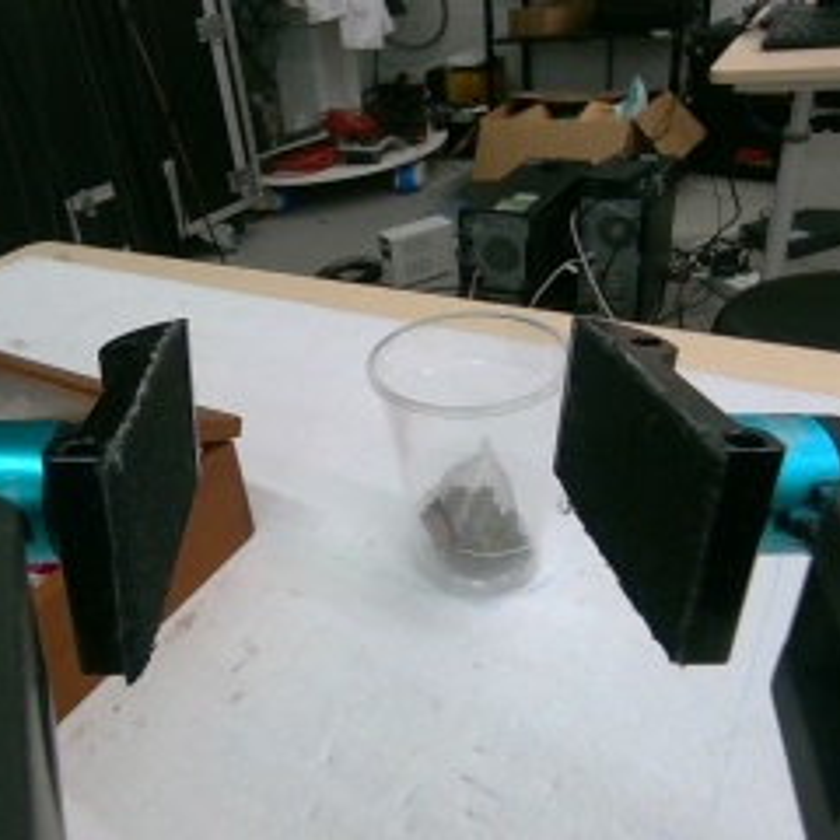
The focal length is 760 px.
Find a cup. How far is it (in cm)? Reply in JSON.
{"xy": [470, 365], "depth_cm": 28.9}
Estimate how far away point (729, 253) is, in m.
1.987
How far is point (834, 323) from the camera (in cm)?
85.8
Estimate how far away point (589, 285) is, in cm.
170.4
